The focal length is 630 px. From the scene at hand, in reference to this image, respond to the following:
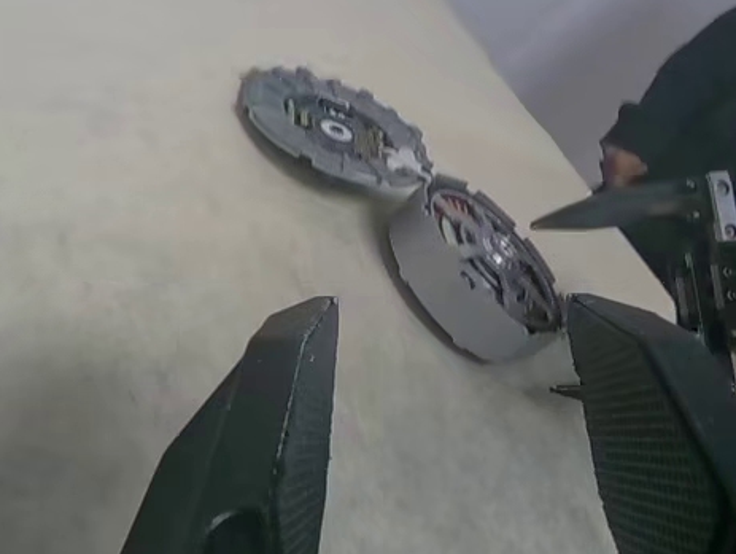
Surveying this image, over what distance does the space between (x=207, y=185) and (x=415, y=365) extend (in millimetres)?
97

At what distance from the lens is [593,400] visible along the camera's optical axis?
0.308 ft

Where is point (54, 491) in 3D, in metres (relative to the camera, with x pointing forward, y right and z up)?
(0.120, -0.059, -0.040)

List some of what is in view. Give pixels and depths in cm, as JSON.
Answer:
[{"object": "housing", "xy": [450, 293], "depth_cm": 24.8}]

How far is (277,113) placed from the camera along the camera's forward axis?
262 mm

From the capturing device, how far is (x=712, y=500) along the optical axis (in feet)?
0.197

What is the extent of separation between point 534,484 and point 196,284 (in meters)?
0.144

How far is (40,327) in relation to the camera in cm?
13.9

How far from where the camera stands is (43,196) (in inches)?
6.42

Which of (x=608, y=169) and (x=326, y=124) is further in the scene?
(x=608, y=169)

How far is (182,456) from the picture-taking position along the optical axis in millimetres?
68

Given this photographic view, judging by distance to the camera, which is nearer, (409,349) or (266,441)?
(266,441)

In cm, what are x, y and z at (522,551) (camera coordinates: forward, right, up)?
(20.3, 5.0, -8.9)

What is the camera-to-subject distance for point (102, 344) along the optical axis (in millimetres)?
147

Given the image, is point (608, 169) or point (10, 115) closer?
point (10, 115)

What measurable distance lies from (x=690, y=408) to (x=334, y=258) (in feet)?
0.587

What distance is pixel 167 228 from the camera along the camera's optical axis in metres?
0.187

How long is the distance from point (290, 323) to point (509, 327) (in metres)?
0.176
